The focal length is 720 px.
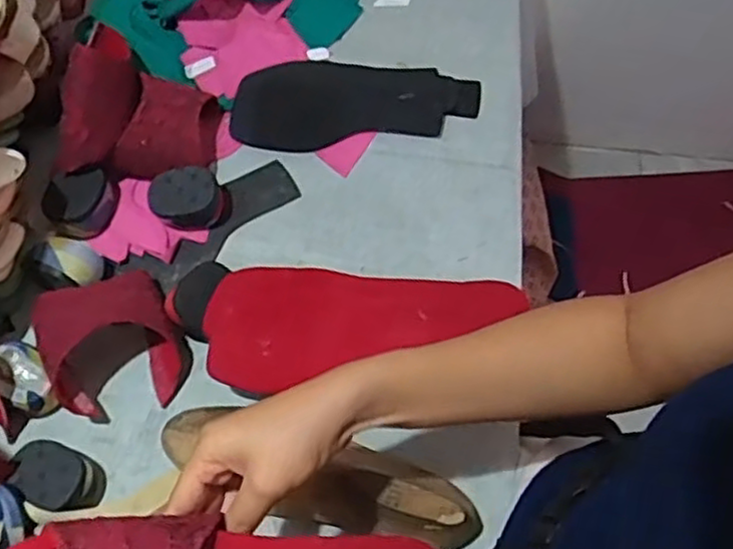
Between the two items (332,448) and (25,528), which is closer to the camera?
(332,448)

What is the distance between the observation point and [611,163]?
1639 millimetres

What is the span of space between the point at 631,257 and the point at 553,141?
0.325 meters

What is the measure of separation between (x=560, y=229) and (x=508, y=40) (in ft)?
2.702

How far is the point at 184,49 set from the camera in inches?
29.31

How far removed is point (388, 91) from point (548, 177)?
0.943m

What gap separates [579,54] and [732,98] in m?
0.378

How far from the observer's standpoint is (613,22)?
4.595ft

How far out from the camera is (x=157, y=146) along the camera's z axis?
0.655m

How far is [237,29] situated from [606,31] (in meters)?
0.928

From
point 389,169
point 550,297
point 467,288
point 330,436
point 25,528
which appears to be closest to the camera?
point 330,436

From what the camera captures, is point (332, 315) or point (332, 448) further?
point (332, 315)

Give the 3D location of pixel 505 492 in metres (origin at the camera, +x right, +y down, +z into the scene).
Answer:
(0.109, 0.170, 0.563)

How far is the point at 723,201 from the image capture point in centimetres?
158.0

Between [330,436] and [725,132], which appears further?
[725,132]

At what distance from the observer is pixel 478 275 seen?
0.662m

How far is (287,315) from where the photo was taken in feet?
1.863

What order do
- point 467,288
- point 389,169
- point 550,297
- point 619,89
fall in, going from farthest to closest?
point 619,89, point 550,297, point 389,169, point 467,288

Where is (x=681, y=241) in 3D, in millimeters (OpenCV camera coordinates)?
(670, -69, 1531)

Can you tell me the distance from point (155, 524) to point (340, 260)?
1.087 ft

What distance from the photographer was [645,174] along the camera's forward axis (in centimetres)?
162.3

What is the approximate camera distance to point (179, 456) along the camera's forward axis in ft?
1.834

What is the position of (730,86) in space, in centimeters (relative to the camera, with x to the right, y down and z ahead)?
(77.8, -40.2, 153.7)
